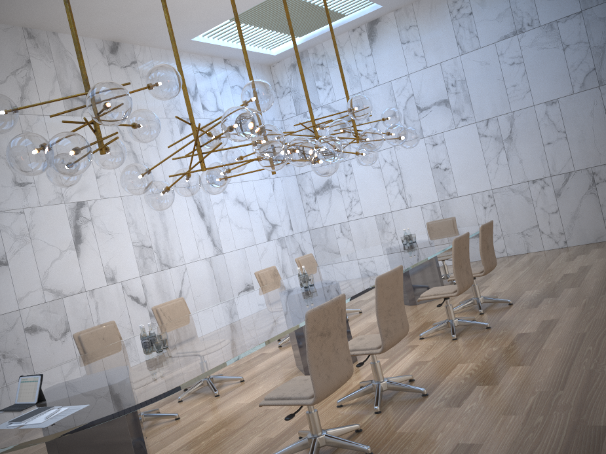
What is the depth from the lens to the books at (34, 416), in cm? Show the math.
Opposite edges: (7, 425), (68, 407)
True size parallel to the image plane ≈ 33.5 cm
Size in pixels = √((68 - 7)² + (425 - 407)²) = 64 px
Focal length ≈ 580 px
Depth = focal length · true size / size in pixels = 580 · 33.5 / 64 = 303.6 cm
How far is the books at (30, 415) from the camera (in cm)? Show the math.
Opposite edges: (8, 425), (48, 406)
True size parallel to the image plane ≈ 24.1 cm
Size in pixels = √((48 - 8)² + (425 - 406)²) = 44 px
Depth = focal length · true size / size in pixels = 580 · 24.1 / 44 = 317.7 cm
